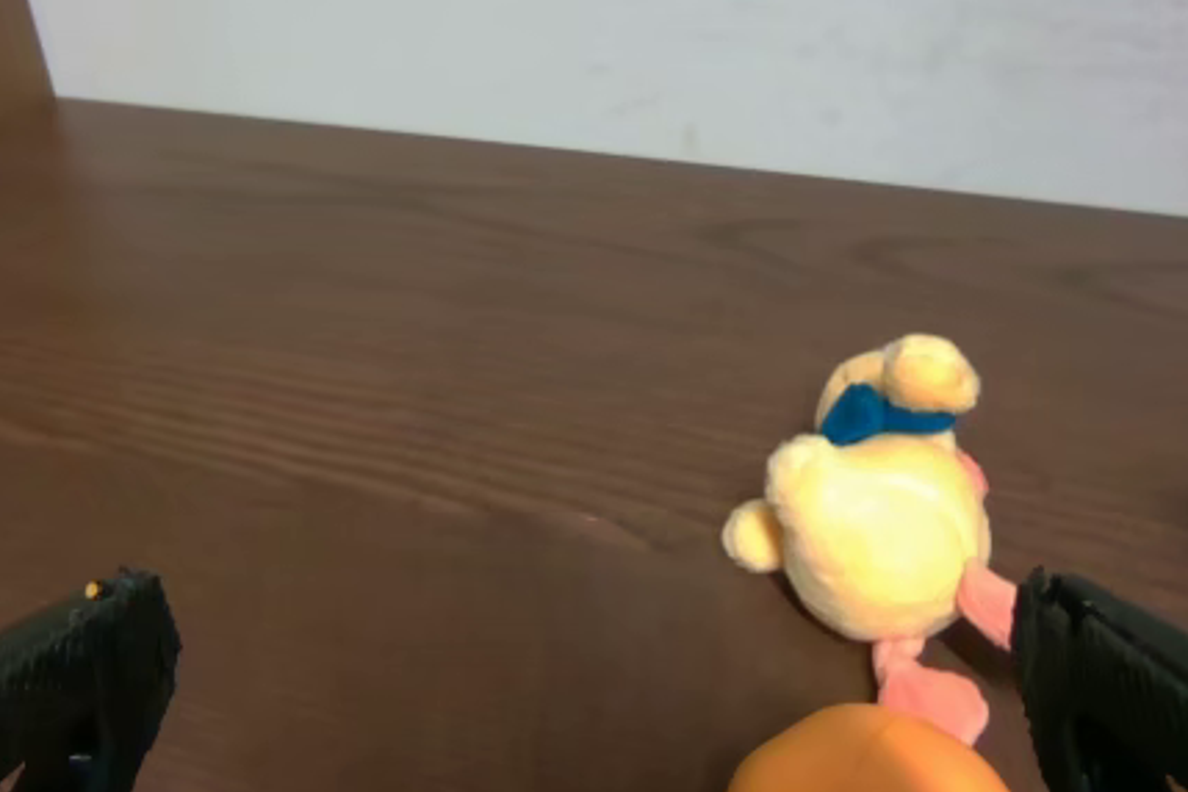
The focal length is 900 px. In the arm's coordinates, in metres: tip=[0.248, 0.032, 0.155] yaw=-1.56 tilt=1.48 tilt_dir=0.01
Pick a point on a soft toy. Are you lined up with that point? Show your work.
Soft toy: pixel (865, 522)
Going straight down, the gripper lands: below the picture
Error right in the picture ≈ 0.087 m
Error up in the picture ≈ 0.129 m
Picture right, in the arm's axes = (cos(yaw), sin(yaw)) = (cos(-1.56), sin(-1.56)) = (0.011, -1.000)
Picture up, in the arm's axes = (-sin(yaw), cos(yaw)) = (1.000, 0.011)
Move = error right · picture right + error up · picture up = 0.087 · (0.011, -1.000) + 0.129 · (1.000, 0.011) = (0.130, -0.086) m
Goal = tip + move = (0.248, 0.032) + (0.130, -0.086) = (0.378, -0.054) m
Length of the move = √(0.130² + (-0.086)²) = 0.156 m
Lined up (within 0.02 m)? 0.156 ≥ 0.02, so no
